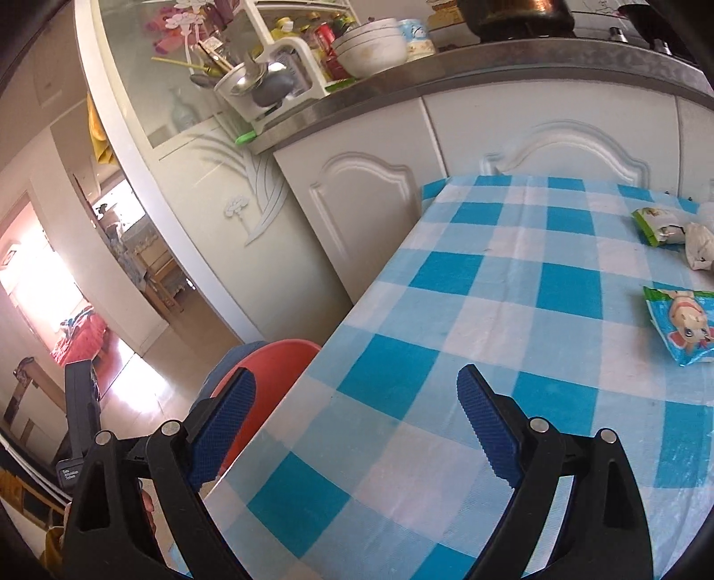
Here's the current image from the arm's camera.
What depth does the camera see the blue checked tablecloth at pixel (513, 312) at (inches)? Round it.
7
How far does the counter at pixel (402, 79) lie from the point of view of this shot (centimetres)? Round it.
31
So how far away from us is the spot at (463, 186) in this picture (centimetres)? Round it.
36
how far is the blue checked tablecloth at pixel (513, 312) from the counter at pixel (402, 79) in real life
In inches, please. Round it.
14
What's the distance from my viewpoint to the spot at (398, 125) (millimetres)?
390
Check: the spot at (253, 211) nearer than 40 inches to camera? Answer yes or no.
yes
